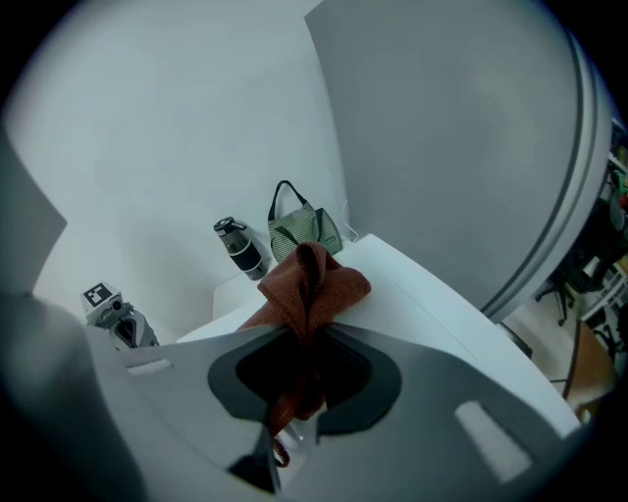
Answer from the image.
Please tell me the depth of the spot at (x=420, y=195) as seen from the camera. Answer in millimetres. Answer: Approximately 276 mm
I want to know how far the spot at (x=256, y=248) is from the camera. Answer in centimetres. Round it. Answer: Approximately 56 cm
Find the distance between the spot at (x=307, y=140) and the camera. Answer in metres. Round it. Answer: Approximately 0.43 m
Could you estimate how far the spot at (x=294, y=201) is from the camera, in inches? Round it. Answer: Approximately 21 in
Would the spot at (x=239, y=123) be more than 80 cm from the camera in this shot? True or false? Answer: False
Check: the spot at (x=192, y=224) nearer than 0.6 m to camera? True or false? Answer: True
